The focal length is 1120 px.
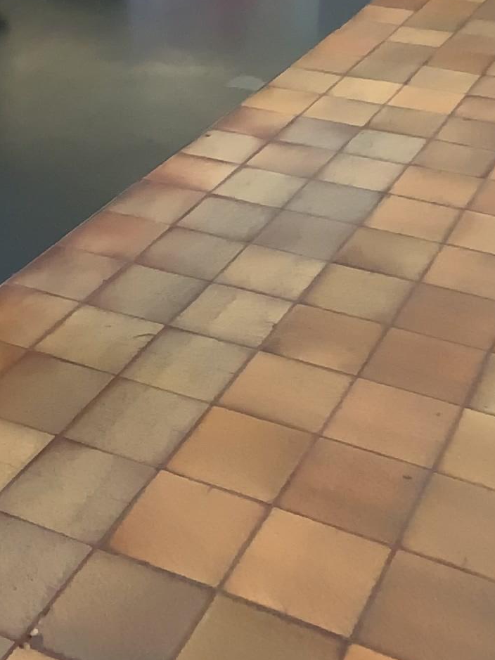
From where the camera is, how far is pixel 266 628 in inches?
79.1

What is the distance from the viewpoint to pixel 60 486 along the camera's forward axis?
2307mm

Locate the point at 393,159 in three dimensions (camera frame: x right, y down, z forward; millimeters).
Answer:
(487, -567, 3718)

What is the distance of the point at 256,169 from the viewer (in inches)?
143

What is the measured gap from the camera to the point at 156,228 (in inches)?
129

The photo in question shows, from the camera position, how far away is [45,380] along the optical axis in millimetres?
2612

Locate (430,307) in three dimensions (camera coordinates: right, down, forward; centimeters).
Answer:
(47, -6, 292)

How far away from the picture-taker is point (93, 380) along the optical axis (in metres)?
2.62

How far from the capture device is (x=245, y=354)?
2.72 m

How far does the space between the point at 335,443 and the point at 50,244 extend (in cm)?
115

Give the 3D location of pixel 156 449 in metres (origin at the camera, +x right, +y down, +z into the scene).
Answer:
(-0.19, 0.25, 2.41)

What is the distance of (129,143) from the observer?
378cm

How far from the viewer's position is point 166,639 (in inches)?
78.1
